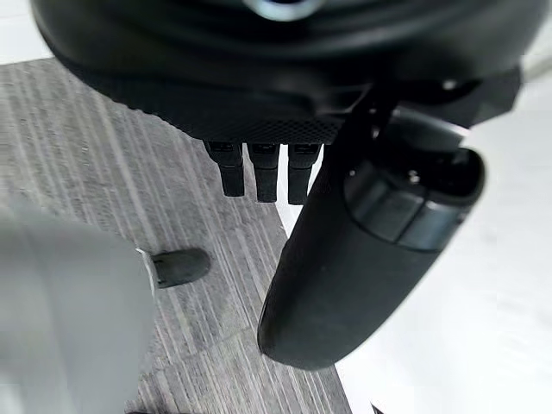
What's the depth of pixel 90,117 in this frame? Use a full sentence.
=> In this image, the depth of pixel 90,117 is roughly 0.514 m.
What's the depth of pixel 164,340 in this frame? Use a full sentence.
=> In this image, the depth of pixel 164,340 is roughly 0.497 m.
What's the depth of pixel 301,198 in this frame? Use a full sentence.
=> In this image, the depth of pixel 301,198 is roughly 0.161 m.
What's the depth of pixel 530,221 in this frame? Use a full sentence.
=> In this image, the depth of pixel 530,221 is roughly 0.165 m.
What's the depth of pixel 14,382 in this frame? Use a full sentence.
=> In this image, the depth of pixel 14,382 is roughly 0.078 m.
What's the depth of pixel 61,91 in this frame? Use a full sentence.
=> In this image, the depth of pixel 61,91 is roughly 0.504 m.
